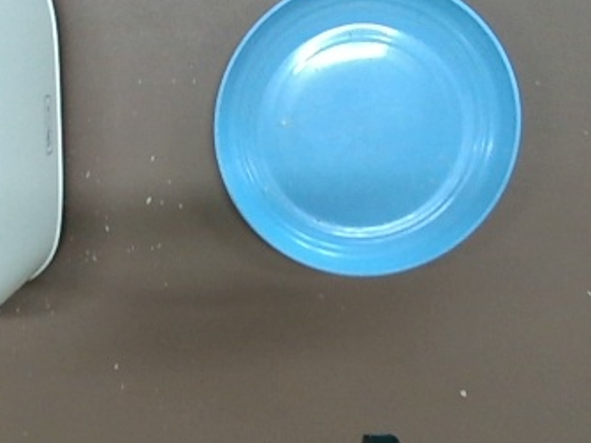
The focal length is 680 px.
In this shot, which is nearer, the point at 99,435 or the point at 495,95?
the point at 495,95

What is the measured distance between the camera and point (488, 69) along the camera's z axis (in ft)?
1.499

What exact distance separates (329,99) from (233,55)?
0.242ft

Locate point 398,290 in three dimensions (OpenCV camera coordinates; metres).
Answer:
(0.072, 0.049, 0.503)

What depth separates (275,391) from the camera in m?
0.511

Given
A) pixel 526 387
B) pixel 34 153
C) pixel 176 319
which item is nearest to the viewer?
pixel 34 153

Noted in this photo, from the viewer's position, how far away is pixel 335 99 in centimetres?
46.2

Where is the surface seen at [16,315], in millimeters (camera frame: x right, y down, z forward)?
(-204, 69, 481)

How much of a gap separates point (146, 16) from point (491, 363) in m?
0.348

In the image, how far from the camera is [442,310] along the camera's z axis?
1.670ft

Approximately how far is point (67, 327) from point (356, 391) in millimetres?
217

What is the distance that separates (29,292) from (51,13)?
0.655 feet

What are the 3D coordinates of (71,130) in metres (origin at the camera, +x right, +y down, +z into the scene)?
(-0.156, -0.063, 0.456)

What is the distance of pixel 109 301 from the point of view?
0.485m

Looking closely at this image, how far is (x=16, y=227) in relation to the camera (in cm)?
36.1

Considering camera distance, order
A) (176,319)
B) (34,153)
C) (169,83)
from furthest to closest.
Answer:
1. (176,319)
2. (169,83)
3. (34,153)

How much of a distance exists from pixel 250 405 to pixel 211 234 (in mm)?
133

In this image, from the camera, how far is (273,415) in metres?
0.514

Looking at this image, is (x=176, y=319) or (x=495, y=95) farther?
(x=176, y=319)

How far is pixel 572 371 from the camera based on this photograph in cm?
52.7

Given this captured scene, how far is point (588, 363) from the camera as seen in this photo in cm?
52.7

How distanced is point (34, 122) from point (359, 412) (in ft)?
1.027

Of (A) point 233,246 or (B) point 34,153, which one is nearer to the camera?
(B) point 34,153
